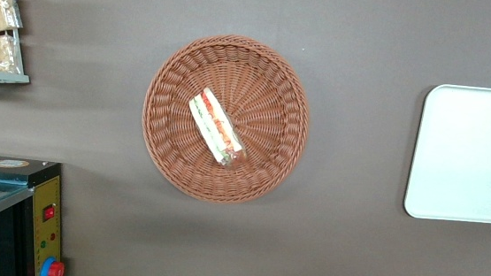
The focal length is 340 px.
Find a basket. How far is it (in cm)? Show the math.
Location: (169, 155)
Opposite edges: (225, 35), (225, 202)
Apparent size = 202 - 35 = 167 px
Real size ≈ 28.9 cm
Distance from the camera = focal length · real size / apparent size = 340 · 28.9 / 167 = 58.8 cm
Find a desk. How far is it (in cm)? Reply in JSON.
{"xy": [354, 35], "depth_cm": 62.4}
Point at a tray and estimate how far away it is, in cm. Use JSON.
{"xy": [465, 155], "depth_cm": 67.8}
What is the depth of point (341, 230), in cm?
71.4
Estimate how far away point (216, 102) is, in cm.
58.9
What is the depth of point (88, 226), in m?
0.706
